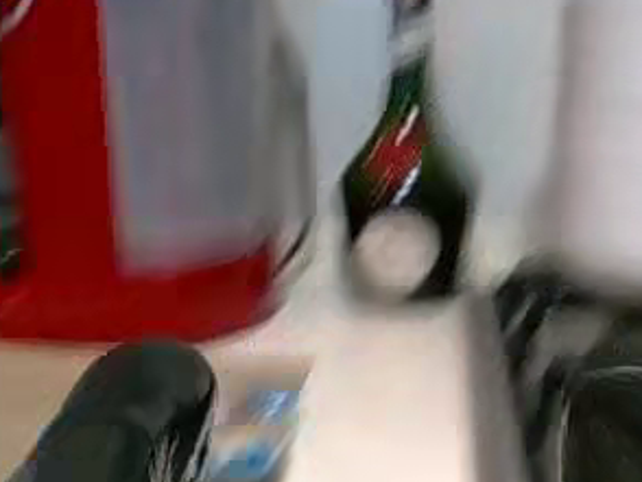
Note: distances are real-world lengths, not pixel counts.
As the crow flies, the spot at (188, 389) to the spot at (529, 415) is 301 millimeters.
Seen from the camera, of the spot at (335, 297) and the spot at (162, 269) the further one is the spot at (335, 297).
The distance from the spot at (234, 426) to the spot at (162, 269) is 175 millimeters.
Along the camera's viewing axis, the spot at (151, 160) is 481 millimeters out.
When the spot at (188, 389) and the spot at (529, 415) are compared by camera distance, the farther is the spot at (529, 415).
